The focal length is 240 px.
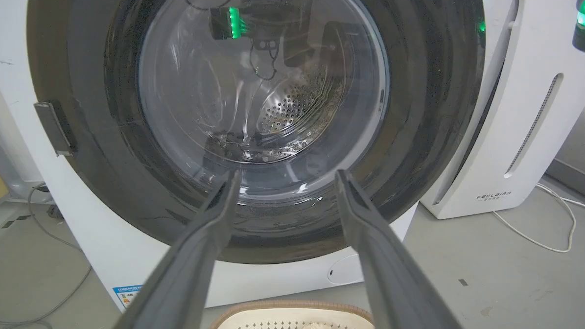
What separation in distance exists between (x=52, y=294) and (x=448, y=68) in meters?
0.945

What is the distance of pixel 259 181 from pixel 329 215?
129 millimetres

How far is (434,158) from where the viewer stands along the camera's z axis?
1.052 feet

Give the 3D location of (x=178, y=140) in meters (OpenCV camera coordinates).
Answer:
(-0.165, -0.035, 0.341)

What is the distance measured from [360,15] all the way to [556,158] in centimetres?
139.2

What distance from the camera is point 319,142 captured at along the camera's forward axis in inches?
16.29

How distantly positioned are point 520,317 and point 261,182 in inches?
28.05

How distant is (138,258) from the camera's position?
0.411 metres

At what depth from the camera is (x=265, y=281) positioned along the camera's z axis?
511 mm

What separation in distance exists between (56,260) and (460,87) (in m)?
1.015

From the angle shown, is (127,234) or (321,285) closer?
(127,234)

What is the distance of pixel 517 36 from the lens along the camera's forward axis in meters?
0.507

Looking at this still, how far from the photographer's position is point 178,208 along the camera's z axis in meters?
0.339

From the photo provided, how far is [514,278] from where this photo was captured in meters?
0.634

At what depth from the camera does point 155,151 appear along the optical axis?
317 mm

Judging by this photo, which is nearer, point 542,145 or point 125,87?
point 125,87

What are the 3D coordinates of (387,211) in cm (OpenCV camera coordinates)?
(14.3, 7.2, 35.9)

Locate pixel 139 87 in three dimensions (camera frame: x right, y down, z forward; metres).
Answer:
(-0.186, -0.093, 0.283)

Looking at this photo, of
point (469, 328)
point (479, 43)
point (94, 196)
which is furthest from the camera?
point (469, 328)

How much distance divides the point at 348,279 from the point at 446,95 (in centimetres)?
46.7

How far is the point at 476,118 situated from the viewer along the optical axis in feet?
2.120

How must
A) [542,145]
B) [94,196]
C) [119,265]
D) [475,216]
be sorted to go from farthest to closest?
[475,216] → [542,145] → [119,265] → [94,196]

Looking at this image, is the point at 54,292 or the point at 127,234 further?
the point at 54,292
